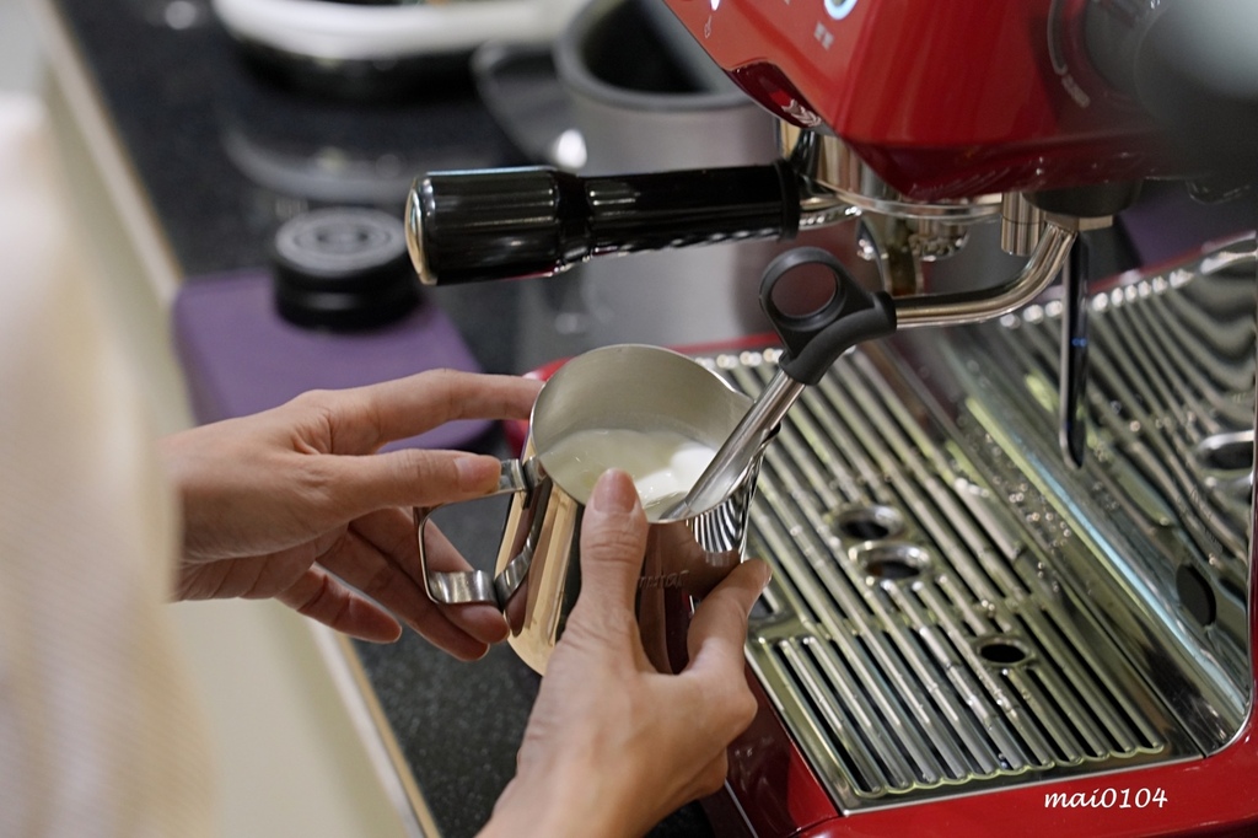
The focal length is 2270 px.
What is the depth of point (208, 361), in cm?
108.6
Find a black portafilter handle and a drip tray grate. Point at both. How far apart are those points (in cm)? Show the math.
Black portafilter handle: at (584, 218), depth ≈ 73.9 cm
Drip tray grate: at (924, 607), depth ≈ 83.6 cm
Offset across the image ≈ 18.3 cm
Depth offset = 83.6 - 73.9 = 9.7 cm
Total distance = √(offset across the image² + depth offset²) = √(18.3² + 9.7²) = 20.7 cm
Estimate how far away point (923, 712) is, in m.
0.792
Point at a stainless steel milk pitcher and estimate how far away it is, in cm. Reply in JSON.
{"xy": [564, 501], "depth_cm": 73.2}
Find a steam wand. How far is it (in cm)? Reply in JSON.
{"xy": [791, 366], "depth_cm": 72.5}
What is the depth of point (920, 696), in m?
0.799
